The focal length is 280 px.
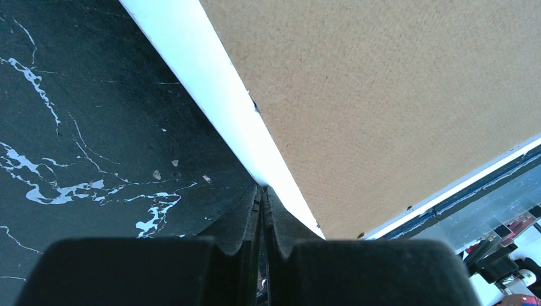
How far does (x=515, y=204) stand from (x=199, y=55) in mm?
794

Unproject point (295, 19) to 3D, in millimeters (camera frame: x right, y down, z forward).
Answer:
(10, -48, 97)

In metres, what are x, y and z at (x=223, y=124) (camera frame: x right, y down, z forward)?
(-0.017, -0.012, 0.109)

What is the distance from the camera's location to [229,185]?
0.174 meters

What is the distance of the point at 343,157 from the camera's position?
0.168 m

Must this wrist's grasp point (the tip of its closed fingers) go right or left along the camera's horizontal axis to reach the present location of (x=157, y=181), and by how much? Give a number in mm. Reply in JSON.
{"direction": "left", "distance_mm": 56}

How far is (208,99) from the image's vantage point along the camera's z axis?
0.100m

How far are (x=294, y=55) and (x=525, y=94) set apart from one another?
0.205 meters

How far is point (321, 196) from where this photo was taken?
189 millimetres

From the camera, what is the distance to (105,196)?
0.464ft

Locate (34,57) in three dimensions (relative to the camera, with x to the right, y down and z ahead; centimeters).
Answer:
(-7.7, -3.2, 9.0)

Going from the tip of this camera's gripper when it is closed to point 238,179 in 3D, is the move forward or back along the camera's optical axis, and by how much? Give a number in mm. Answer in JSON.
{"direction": "forward", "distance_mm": 24}

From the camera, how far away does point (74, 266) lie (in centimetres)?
3.1

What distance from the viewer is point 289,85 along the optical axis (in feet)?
0.381

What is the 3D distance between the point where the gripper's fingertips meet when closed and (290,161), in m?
0.022

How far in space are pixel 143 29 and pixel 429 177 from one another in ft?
0.813

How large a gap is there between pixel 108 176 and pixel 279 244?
10.3 centimetres

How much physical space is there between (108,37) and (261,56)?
5.3 centimetres

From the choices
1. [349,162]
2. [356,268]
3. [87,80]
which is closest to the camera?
[356,268]

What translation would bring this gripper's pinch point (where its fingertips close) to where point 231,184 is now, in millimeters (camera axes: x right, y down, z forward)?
(-19, 0, 24)

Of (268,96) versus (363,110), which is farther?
(363,110)

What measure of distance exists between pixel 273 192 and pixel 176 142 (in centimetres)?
5.4

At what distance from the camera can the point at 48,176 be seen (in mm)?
121

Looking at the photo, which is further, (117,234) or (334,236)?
(334,236)

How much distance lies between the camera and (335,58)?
0.378ft

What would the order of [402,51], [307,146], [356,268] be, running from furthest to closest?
[307,146] → [402,51] → [356,268]

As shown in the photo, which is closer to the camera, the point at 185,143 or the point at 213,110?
the point at 213,110
